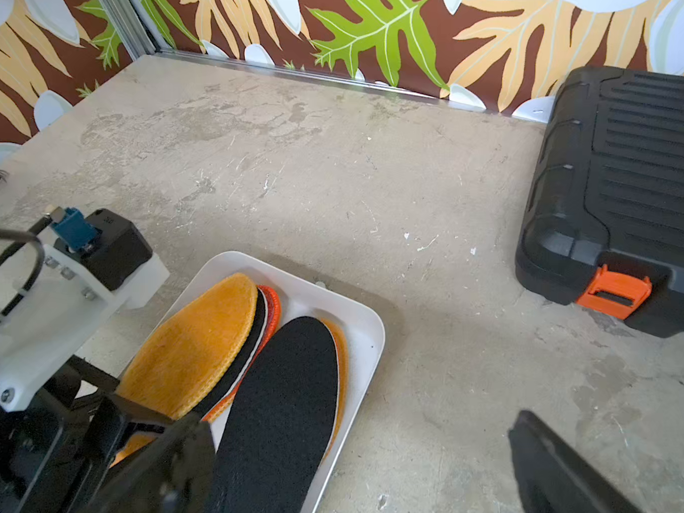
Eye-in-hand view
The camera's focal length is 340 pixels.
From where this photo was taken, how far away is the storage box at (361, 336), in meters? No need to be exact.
0.32
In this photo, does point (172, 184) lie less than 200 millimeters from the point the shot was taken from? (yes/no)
No
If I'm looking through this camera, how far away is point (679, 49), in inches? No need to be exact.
14
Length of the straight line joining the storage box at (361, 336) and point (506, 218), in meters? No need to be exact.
0.20
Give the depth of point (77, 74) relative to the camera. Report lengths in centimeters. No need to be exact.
63
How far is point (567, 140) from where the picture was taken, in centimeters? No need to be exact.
31
